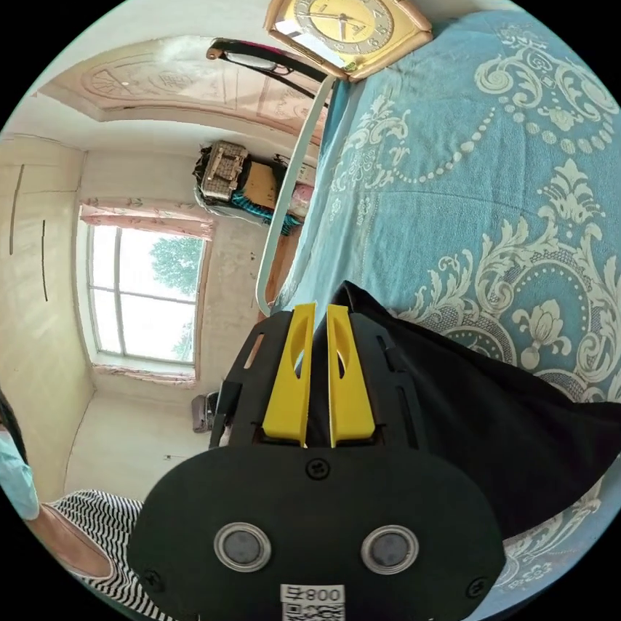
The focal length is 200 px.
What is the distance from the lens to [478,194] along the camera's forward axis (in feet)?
0.443

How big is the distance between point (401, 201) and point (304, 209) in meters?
1.522

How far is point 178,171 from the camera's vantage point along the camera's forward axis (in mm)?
1578

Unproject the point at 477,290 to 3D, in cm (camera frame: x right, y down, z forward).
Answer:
(14.3, -1.8, 14.1)

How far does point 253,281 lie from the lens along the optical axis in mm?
2413

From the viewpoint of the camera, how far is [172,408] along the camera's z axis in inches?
102.76

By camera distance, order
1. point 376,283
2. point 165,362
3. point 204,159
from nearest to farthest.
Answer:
point 376,283
point 204,159
point 165,362

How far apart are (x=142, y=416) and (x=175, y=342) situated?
138.9cm

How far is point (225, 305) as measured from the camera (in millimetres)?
2447

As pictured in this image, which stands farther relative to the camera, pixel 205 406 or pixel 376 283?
pixel 205 406

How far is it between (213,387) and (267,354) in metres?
3.368

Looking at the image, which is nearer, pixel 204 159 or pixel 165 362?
pixel 204 159

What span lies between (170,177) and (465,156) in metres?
2.493

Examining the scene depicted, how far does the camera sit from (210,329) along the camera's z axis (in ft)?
8.276

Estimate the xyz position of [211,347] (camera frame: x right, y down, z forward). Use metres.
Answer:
(-1.380, 0.503, 2.624)

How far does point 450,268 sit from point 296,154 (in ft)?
1.563

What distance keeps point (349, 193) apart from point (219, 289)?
90.97 inches

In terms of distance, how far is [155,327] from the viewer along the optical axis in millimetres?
2442

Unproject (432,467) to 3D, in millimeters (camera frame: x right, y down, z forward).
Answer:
(34, 44, 41)

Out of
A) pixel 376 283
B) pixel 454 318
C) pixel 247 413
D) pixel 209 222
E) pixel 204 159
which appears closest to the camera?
pixel 247 413

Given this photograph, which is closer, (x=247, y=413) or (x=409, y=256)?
(x=247, y=413)

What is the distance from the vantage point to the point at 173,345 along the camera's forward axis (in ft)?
8.572

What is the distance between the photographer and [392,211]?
0.798 ft
